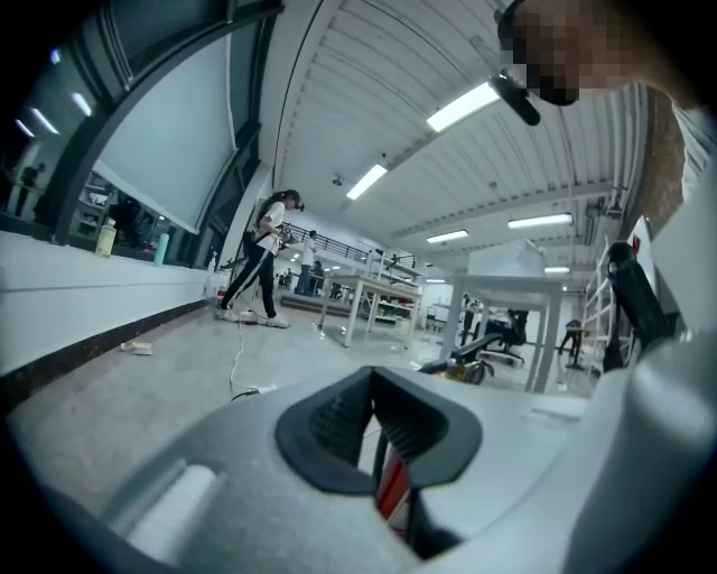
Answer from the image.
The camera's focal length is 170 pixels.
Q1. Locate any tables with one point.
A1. column 364, row 280

